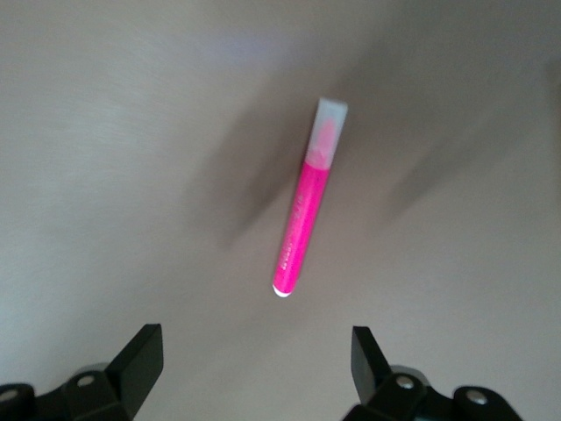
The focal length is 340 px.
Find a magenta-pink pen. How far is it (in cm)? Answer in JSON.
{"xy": [330, 116], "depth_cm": 18.3}
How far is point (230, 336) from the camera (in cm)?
26.4
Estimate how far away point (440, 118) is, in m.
0.193
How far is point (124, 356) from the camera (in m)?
0.122
